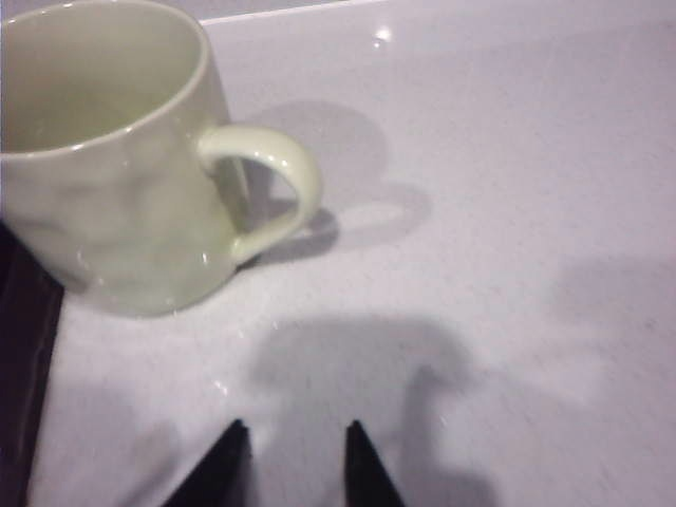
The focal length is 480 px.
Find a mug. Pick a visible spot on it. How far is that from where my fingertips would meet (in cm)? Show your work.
Where the fingertips would meet: pixel (299, 439), depth ≈ 9.6 cm
Mug: pixel (125, 184), depth ≈ 14.2 cm
Forward = object depth - fingertip depth = 14.2 - 9.6 = 4.6 cm
Right of the fingertips ≈ -5.6 cm
Down from the fingertips ≈ -5.7 cm
Total distance = √(forward² + right² + down²) = √(4.6² + (-5.6)² + (-5.7)²) = 9.2 cm
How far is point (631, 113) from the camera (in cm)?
27.2
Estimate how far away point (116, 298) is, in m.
0.184
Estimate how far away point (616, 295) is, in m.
0.199
